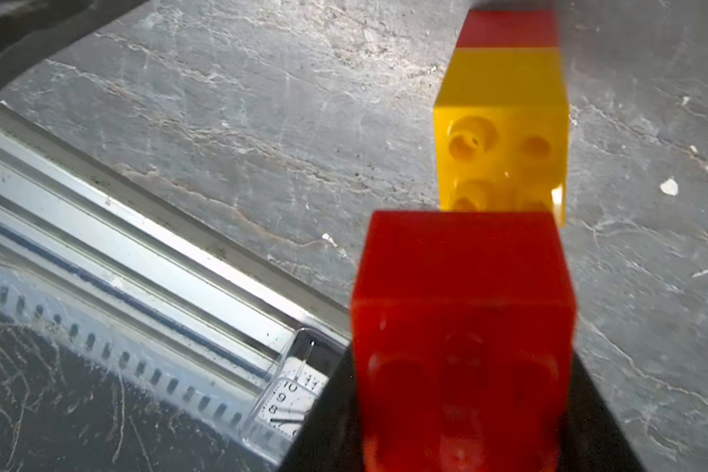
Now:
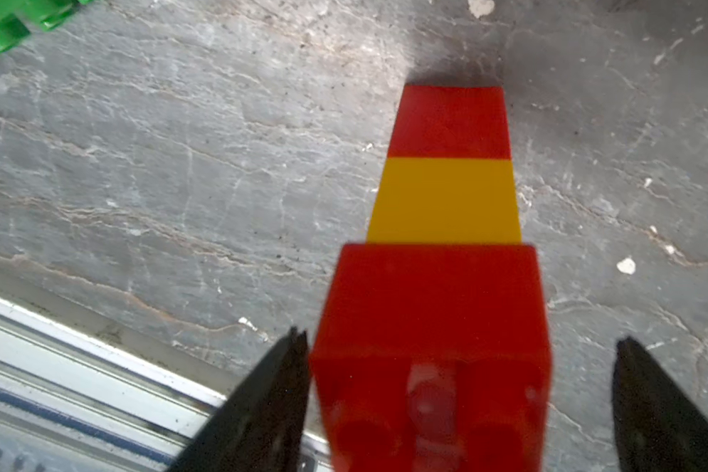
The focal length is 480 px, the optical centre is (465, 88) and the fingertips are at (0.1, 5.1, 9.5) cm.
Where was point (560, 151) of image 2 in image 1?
[602, 70]
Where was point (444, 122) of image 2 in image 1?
[496, 30]
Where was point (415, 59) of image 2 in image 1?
out of view
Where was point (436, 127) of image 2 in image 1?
[489, 32]
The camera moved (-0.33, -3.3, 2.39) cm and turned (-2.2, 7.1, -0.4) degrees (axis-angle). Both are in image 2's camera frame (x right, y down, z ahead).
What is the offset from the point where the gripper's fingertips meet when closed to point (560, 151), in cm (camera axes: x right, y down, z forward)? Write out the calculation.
In image 1: (602, 70)
Lens distortion: small
With the camera's turn undone = (602, 70) rotated by (2.2, -7.1, 0.4) degrees = (540, 53)
Parallax in y = 53 - 151 = -98 px
Pixels from centre = 53 - 88 = -35 px
Depth = (focal length * move down - pixels from centre * move ahead) / parallax = (480 * (-3.3) - (-35) * 2.39) / (-98) = (-1584 - (-83.65)) / (-98) = -1500.35 / (-98) = 15.3 cm
Right of the camera = (x - centre x) * depth / focal length = (560 - 465) * 15.3 / 480 = 3.0 cm
Down from the camera = (y - centre y) * depth / focal length = (151 - 88) * 15.3 / 480 = 2.0 cm
From the fingertips = (right, down, depth) - fingertips = (3.0, 2.0, 15.3) - (0.1, 5.1, 9.5) = (2.9, -3.1, 5.8) cm
Between the fingers? no
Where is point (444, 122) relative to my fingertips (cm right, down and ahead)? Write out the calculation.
In image 1: (496, 30)
Lens distortion: small
With the camera's turn undone = (496, 30) rotated by (2.2, -7.1, 0.4) degrees = (437, 11)
Parallax in y = 11 - 122 = -111 px
Pixels from centre = 11 - 88 = -77 px
Depth = (focal length * move down - pixels from centre * move ahead) / parallax = (480 * (-3.3) - (-77) * 2.39) / (-111) = (-1584 - (-184.03)) / (-111) = -1399.97 / (-111) = 12.6 cm
Right of the camera = (x - centre x) * depth / focal length = (444 - 465) * 12.6 / 480 = -0.6 cm
Down from the camera = (y - centre y) * depth / focal length = (122 - 88) * 12.6 / 480 = 0.9 cm
From the fingertips = (right, down, depth) - fingertips = (-0.6, 0.9, 12.6) - (0.1, 5.1, 9.5) = (-0.7, -4.2, 3.1) cm
Between the fingers? no
